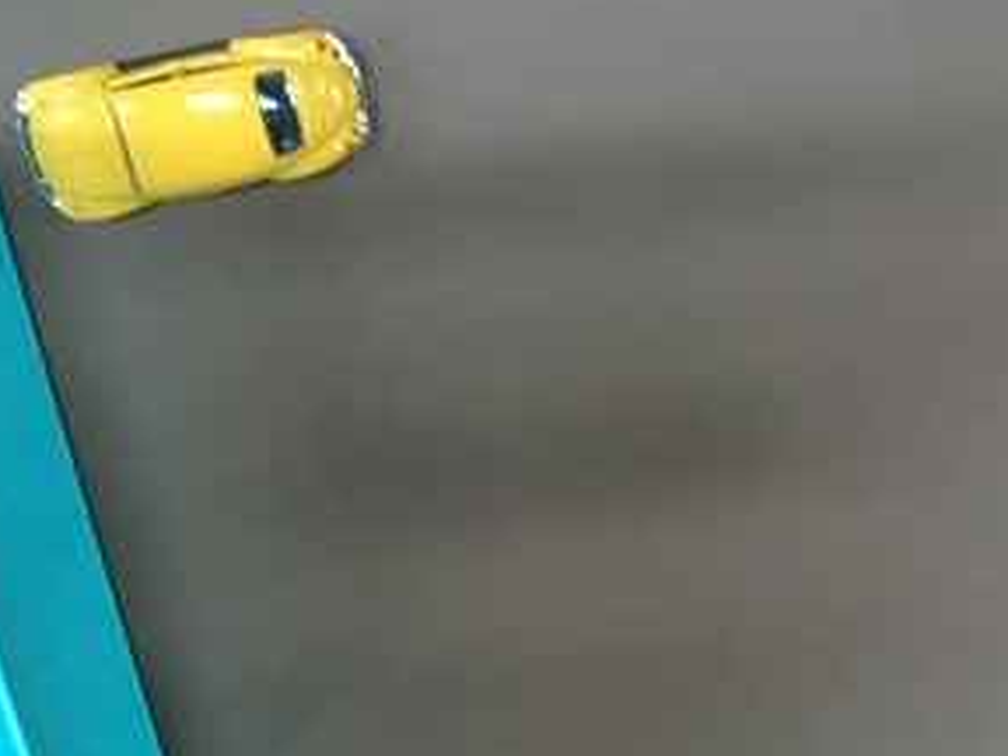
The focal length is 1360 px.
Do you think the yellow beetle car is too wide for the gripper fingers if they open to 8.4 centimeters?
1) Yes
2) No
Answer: 2) No
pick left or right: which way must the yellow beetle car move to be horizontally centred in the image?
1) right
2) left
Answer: 1) right
